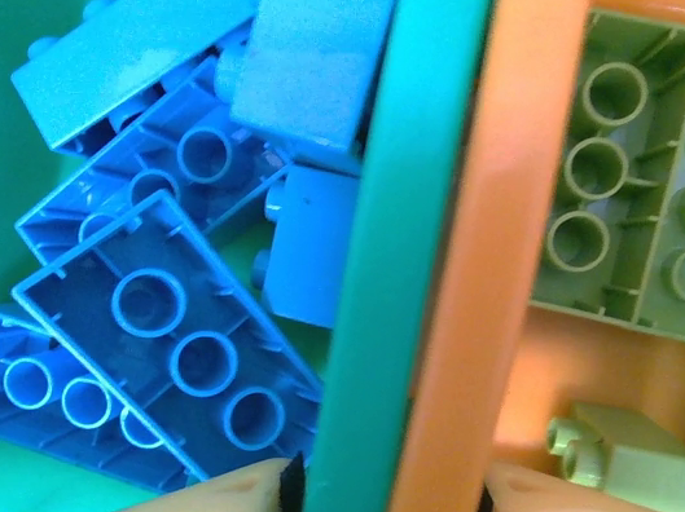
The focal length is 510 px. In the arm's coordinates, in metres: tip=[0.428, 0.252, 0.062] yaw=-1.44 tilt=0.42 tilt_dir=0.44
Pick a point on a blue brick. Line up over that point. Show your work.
Blue brick: at (105, 66)
Spot straight below the gripper: (384, 483)
Error right in the picture ≈ -0.069 m
Error up in the picture ≈ 0.088 m
Picture right, in the arm's axes = (cos(yaw), sin(yaw)) = (cos(-1.44), sin(-1.44)) = (0.130, -0.991)
Picture up, in the arm's axes = (-sin(yaw), cos(yaw)) = (0.991, 0.130)
Move = error right * picture right + error up * picture up = -0.069 * (0.130, -0.991) + 0.088 * (0.991, 0.130) = (0.078, 0.080) m
Target = tip + move = (0.428, 0.252) + (0.078, 0.080) = (0.506, 0.332) m
Length of the move = sqrt(0.078^2 + 0.080^2) = 0.112 m
Lined up already (within 0.02 m)? 0.112 >= 0.02, so no
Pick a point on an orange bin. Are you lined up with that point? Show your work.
Orange bin: at (534, 362)
Spot straight below the gripper: (384, 483)
Error right in the picture ≈ 0.035 m
Error up in the picture ≈ 0.014 m
Picture right, in the arm's axes = (cos(yaw), sin(yaw)) = (cos(-1.44), sin(-1.44)) = (0.130, -0.991)
Picture up, in the arm's axes = (-sin(yaw), cos(yaw)) = (0.991, 0.130)
Move = error right * picture right + error up * picture up = 0.035 * (0.130, -0.991) + 0.014 * (0.991, 0.130) = (0.018, -0.033) m
Target = tip + move = (0.428, 0.252) + (0.018, -0.033) = (0.446, 0.219) m
Length of the move = sqrt(0.018^2 + (-0.033)^2) = 0.038 m
Lined up (within 0.02 m)? 0.038 >= 0.02, so no
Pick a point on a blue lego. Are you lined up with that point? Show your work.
Blue lego: at (143, 301)
Spot straight below the gripper: (384, 483)
Error right in the picture ≈ -0.056 m
Error up in the picture ≈ 0.032 m
Picture right, in the arm's axes = (cos(yaw), sin(yaw)) = (cos(-1.44), sin(-1.44)) = (0.130, -0.991)
Picture up, in the arm's axes = (-sin(yaw), cos(yaw)) = (0.991, 0.130)
Move = error right * picture right + error up * picture up = -0.056 * (0.130, -0.991) + 0.032 * (0.991, 0.130) = (0.024, 0.060) m
Target = tip + move = (0.428, 0.252) + (0.024, 0.060) = (0.452, 0.312) m
Length of the move = sqrt(0.024^2 + 0.060^2) = 0.065 m
Lined up (within 0.02 m)? 0.065 >= 0.02, so no
